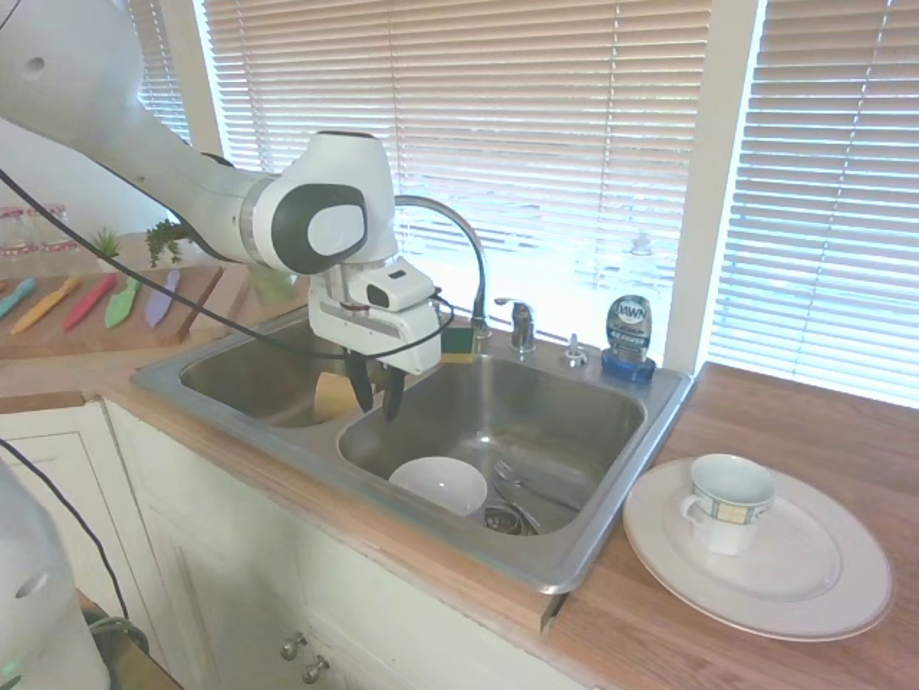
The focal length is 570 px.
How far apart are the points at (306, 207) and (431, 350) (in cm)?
20.8
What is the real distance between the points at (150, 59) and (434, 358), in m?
0.377
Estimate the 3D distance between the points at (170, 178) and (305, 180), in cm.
12.2
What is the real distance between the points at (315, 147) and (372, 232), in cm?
9.9
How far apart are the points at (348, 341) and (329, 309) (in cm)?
4.7
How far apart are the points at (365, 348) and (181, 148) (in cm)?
28.2
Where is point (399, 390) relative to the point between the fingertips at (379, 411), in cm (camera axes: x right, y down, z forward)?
3.1, -3.2, -4.2
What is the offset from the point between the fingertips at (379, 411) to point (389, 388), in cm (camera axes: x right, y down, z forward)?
2.0, -3.4, -5.4
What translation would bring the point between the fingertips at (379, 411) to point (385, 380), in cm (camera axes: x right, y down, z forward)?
1.5, -4.5, -5.5
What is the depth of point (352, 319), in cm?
68.1
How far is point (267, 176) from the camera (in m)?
0.554
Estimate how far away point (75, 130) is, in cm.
36.8
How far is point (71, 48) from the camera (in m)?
0.332
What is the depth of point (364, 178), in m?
0.572
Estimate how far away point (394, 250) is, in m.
0.631
